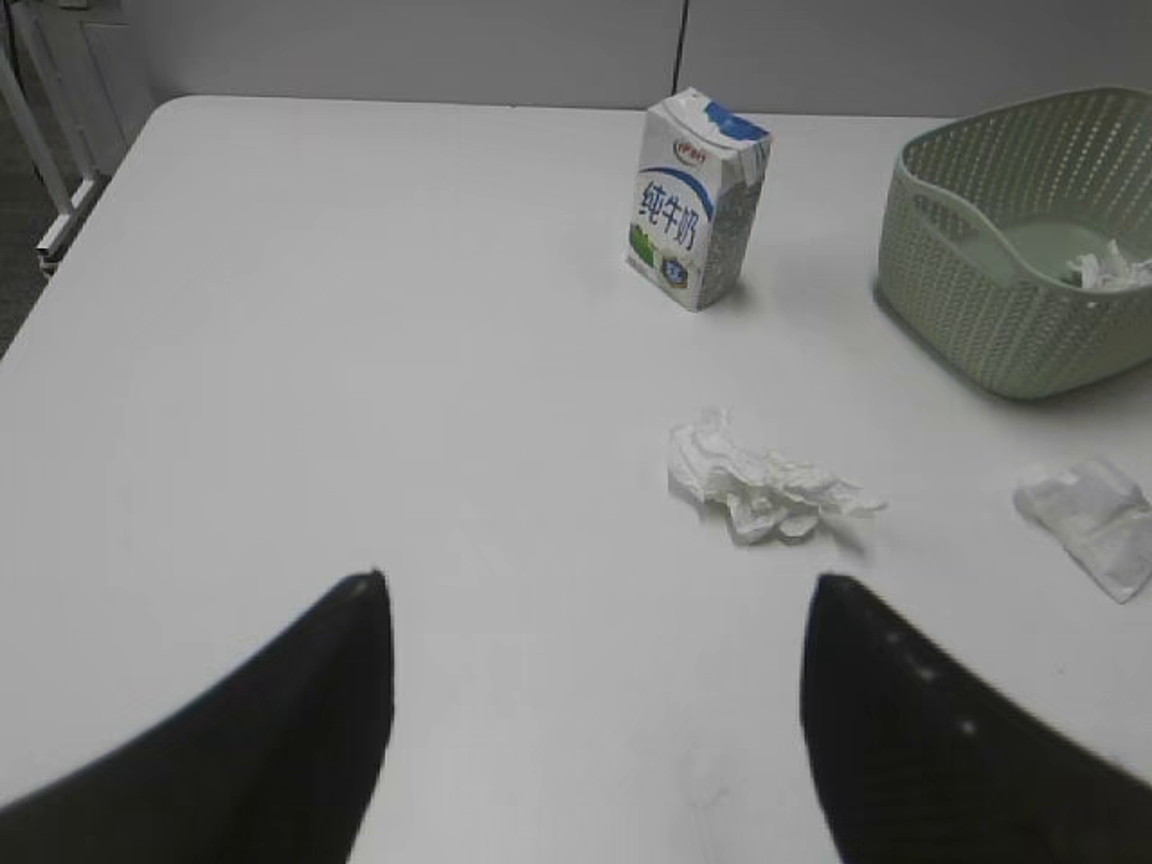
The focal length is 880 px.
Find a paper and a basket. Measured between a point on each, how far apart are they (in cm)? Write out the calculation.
Paper: at (778, 495), depth ≈ 39.1 cm
Basket: at (1005, 193), depth ≈ 57.4 cm
Offset across the image ≈ 25.6 cm
Depth offset = 57.4 − 39.1 = 18.3 cm
Distance = √(offset across the image² + depth offset²) = √(25.6² + 18.3²) = 31.5 cm
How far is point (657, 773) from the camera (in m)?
0.328
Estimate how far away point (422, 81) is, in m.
0.657
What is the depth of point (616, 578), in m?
0.385
